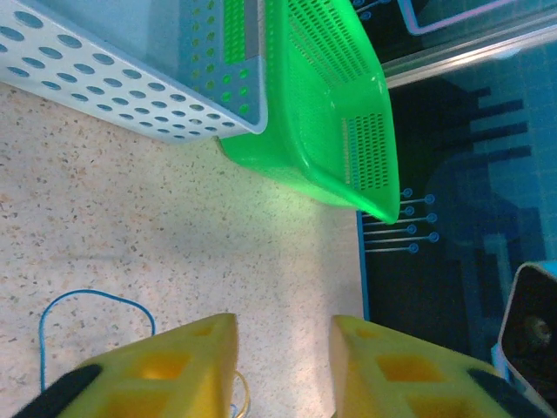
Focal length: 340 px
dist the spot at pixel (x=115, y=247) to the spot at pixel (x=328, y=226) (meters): 0.362
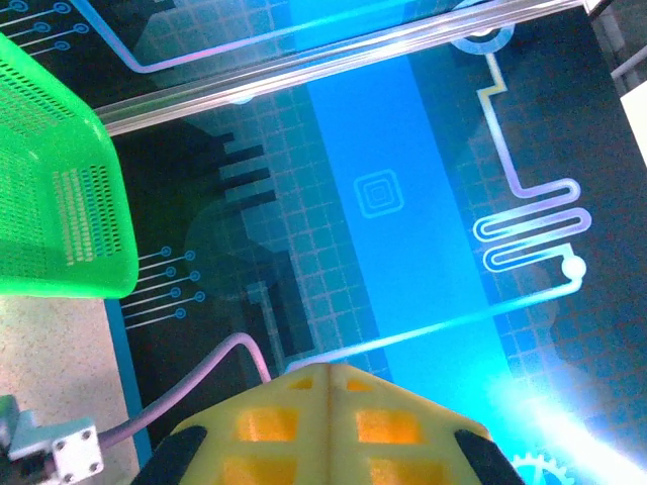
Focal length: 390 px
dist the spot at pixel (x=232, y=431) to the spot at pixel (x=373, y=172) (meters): 0.651
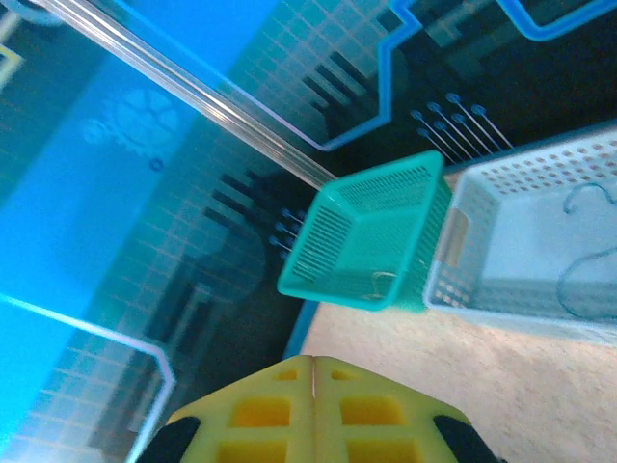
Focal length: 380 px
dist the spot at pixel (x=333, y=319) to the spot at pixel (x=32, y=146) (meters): 0.629
